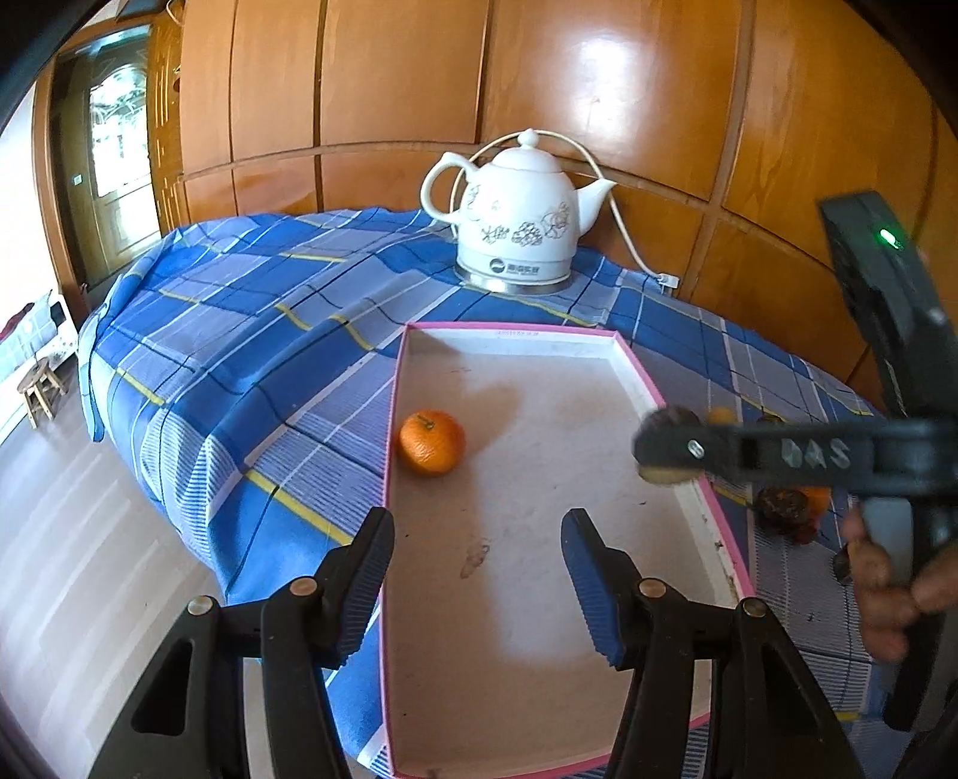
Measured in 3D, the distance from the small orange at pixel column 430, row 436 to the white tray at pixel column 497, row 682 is 133 millimeters.
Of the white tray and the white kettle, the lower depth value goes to the white tray.
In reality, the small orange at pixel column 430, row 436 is 39 millimeters wide.
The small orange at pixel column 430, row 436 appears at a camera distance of 201 millimeters.
